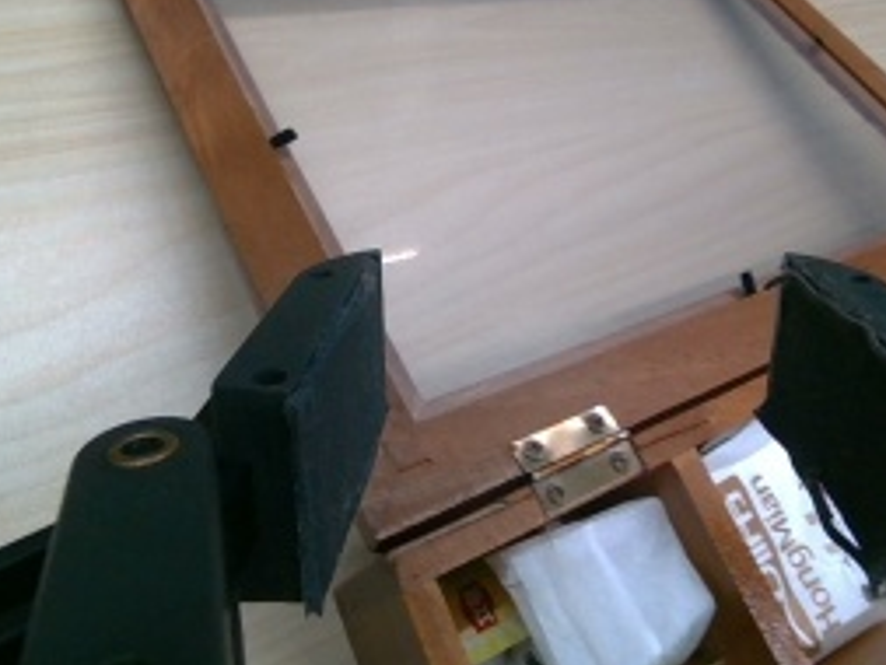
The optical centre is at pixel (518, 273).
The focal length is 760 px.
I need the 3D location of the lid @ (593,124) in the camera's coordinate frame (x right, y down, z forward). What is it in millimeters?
(27, -53, 272)
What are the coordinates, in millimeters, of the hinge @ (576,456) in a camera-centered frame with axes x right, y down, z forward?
(11, 36, 150)
